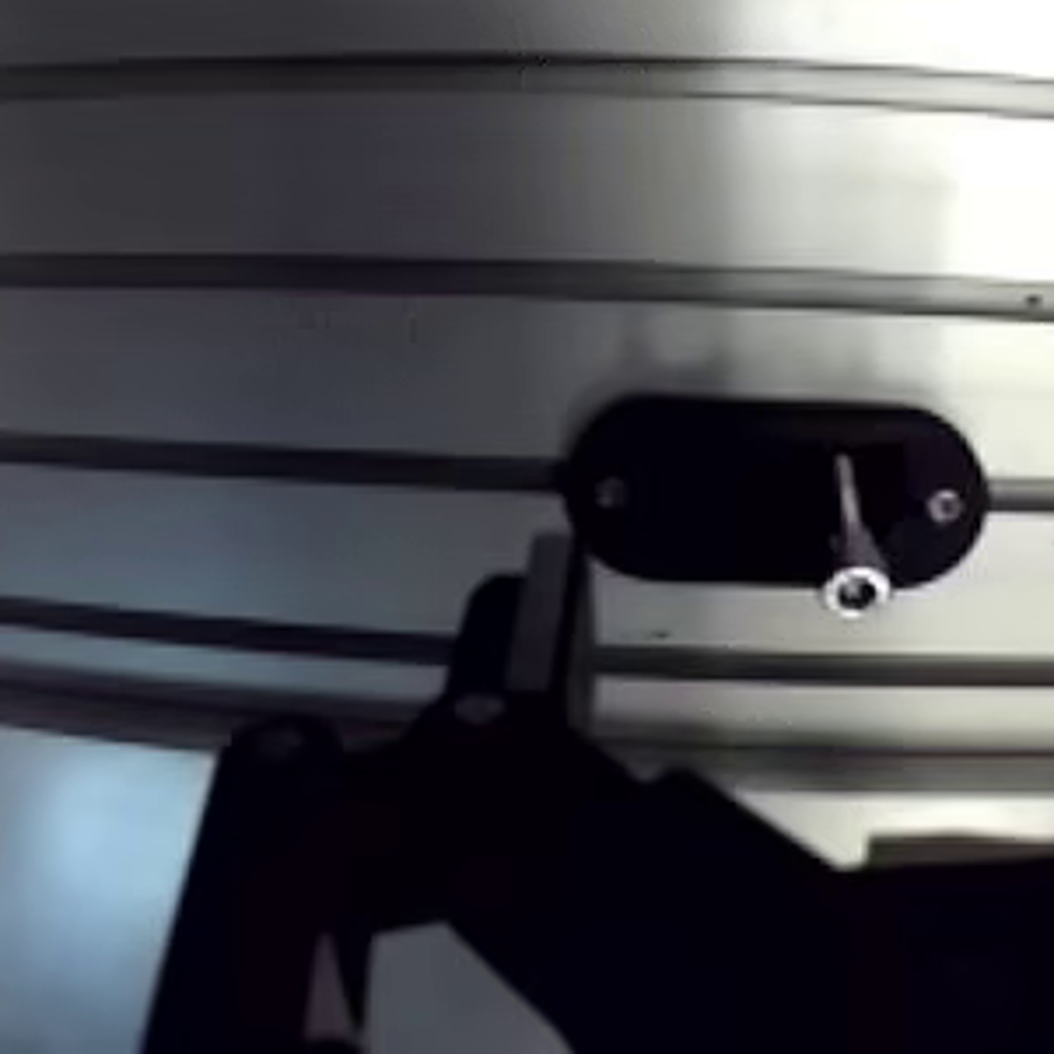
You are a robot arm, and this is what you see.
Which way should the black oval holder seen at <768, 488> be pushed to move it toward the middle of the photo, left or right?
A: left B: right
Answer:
A: left
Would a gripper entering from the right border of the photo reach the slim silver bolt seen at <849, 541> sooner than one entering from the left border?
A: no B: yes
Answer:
B: yes
